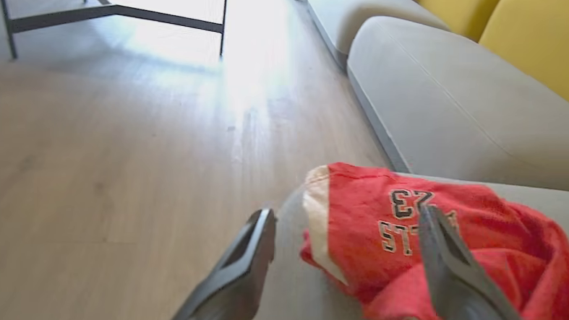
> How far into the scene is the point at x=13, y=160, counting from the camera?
869 mm
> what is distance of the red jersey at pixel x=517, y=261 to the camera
211 mm
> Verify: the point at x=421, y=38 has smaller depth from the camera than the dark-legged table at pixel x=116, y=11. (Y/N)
Y
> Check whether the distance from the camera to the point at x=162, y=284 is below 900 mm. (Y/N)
Y
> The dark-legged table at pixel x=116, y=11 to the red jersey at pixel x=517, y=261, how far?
1577 mm
